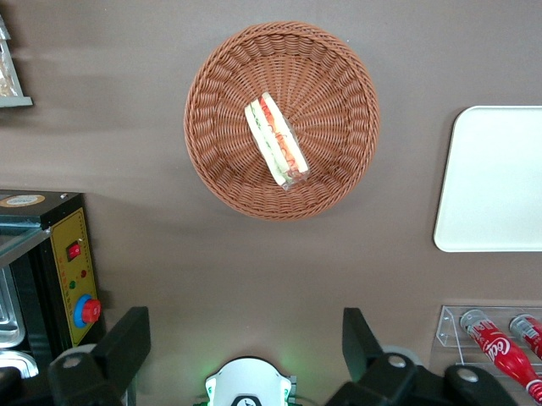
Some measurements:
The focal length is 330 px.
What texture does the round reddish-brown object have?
It has a woven wicker texture.
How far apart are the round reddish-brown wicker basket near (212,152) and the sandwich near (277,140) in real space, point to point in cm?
around 12.8 cm
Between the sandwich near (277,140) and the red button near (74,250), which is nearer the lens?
the sandwich
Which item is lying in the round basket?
A wrapped sandwich is lying in the round basket.
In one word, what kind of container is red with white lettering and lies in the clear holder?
Bottle
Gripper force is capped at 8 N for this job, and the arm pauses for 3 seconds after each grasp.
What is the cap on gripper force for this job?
8 N
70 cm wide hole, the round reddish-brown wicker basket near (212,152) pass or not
yes
